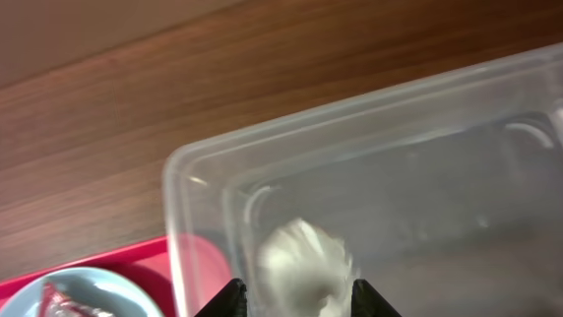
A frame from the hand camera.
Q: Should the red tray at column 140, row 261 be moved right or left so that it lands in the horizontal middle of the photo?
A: right
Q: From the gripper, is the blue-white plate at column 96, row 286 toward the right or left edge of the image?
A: left
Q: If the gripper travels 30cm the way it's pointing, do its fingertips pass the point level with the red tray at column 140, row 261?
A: yes
